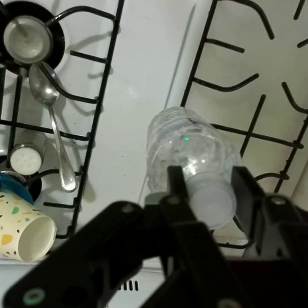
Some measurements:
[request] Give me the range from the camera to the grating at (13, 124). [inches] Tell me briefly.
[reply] The grating at (13, 124) sits about 17.8 inches away.
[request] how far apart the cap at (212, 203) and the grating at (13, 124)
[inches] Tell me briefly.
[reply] Estimated: 14.8 inches.
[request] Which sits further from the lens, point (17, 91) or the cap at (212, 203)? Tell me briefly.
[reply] Point (17, 91) is farther.
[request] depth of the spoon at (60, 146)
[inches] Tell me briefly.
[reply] Somewhere near 18.1 inches.
